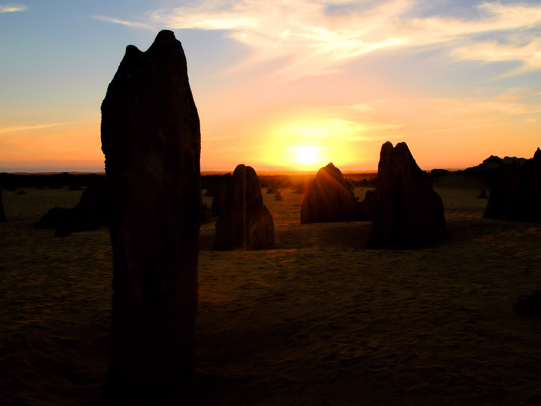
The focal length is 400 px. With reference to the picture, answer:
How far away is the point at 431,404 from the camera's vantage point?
2.80 m

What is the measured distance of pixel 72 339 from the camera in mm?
4418

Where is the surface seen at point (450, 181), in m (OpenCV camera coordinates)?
(16.99, -2.00, 38.22)

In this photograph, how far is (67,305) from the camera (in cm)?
550

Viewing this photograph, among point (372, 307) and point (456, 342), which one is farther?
point (372, 307)

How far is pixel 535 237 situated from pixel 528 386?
745cm

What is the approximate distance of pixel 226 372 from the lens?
3.85m

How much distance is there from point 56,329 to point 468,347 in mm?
4312

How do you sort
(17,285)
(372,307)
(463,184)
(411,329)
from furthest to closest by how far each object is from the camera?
(463,184) > (17,285) > (372,307) > (411,329)

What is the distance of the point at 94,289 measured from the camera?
6.42 m

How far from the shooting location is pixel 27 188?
135ft

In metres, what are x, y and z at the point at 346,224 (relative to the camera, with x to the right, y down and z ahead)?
(2.39, 0.68, 12.70)

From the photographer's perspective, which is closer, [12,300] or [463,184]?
[12,300]

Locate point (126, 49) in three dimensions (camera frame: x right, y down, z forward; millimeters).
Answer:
(-1283, -1367, 3618)

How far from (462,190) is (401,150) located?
91.7ft

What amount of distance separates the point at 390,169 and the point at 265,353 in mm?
6700

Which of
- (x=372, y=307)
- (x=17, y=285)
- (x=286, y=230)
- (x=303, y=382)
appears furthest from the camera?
(x=286, y=230)

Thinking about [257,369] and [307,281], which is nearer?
[257,369]

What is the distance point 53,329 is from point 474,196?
2907 centimetres

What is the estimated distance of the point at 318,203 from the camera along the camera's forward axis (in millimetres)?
14169

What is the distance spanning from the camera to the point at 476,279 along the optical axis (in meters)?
6.31

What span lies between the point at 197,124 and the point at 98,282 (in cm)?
444

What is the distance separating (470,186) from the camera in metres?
36.2
